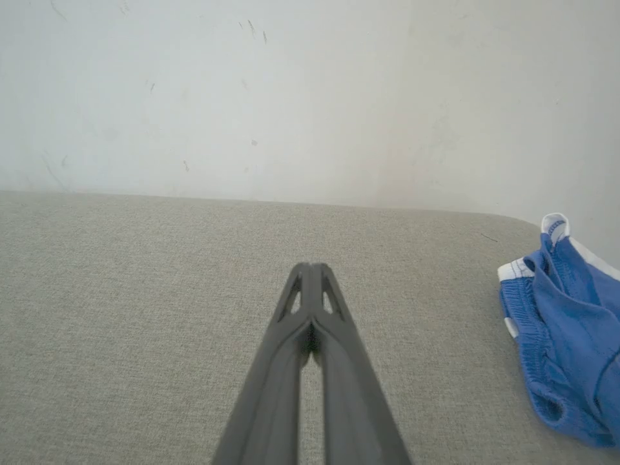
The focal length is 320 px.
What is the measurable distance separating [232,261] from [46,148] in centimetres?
49.9

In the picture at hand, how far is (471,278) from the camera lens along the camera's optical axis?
316 mm

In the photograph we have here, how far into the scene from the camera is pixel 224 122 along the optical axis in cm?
51.2

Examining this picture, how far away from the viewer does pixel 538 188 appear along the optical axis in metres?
0.54

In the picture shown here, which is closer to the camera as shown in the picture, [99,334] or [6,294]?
[99,334]

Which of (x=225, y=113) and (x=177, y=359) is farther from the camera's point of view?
(x=225, y=113)

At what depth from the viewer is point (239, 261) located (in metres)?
0.31

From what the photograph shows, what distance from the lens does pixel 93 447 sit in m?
0.17

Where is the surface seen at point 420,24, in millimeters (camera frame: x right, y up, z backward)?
(147, 279, -419)

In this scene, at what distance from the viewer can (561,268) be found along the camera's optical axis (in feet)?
0.73

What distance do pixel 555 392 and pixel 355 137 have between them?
0.41 meters

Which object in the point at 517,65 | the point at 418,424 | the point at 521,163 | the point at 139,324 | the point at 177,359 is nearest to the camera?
the point at 418,424

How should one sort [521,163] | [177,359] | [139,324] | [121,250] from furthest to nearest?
[521,163] → [121,250] → [139,324] → [177,359]

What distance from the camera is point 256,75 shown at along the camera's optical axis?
46.8cm

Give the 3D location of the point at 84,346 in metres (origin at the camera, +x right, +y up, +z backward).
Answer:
(-0.158, -0.080, -0.220)

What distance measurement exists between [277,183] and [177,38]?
259 millimetres

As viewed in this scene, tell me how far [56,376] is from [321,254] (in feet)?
0.74

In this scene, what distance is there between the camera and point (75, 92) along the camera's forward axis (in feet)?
1.63

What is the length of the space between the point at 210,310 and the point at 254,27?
0.39 m

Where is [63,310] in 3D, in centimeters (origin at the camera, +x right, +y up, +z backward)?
(-19.3, -6.1, -24.5)

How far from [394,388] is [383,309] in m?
0.07

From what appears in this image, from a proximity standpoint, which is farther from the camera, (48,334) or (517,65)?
(517,65)

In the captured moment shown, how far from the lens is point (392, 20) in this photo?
1.375ft
